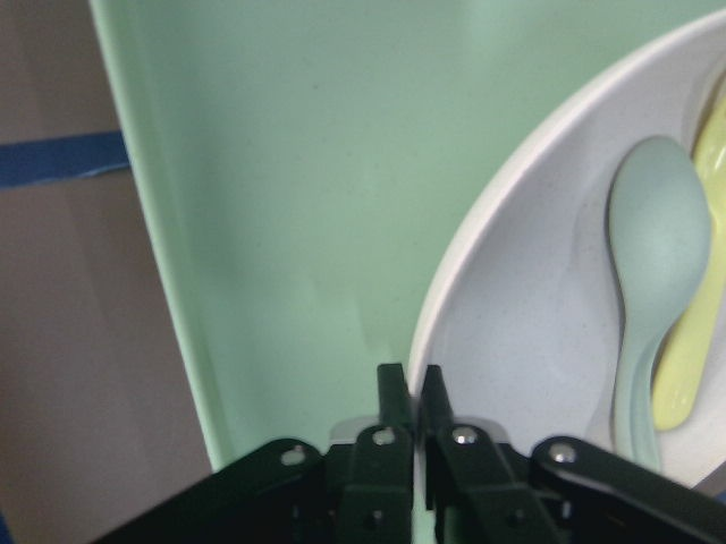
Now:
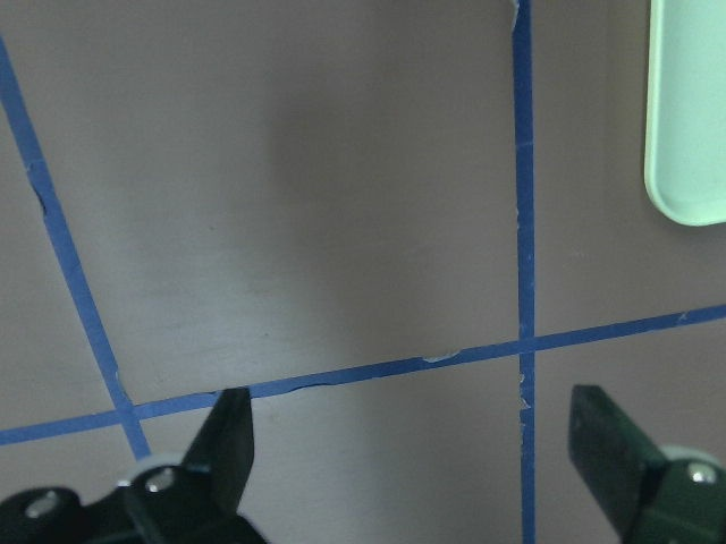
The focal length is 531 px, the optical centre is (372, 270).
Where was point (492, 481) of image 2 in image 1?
out of view
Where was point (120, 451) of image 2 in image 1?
out of view
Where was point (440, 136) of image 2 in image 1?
out of view
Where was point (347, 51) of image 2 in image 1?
out of view
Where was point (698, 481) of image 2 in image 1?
on the gripper
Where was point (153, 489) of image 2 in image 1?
on the gripper
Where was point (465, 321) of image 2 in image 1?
out of view
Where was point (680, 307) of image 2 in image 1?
out of view
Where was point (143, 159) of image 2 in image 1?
out of view
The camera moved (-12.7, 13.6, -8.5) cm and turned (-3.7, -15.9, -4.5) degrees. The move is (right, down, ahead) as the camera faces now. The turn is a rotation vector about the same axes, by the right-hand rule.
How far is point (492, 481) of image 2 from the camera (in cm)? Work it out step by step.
Match in image 1: out of view, so can't triangulate
Depth by eye ≈ 35.7 cm
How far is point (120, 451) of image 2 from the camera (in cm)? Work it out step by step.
Match in image 1: out of view, so can't triangulate
Depth by eye ≈ 31.5 cm
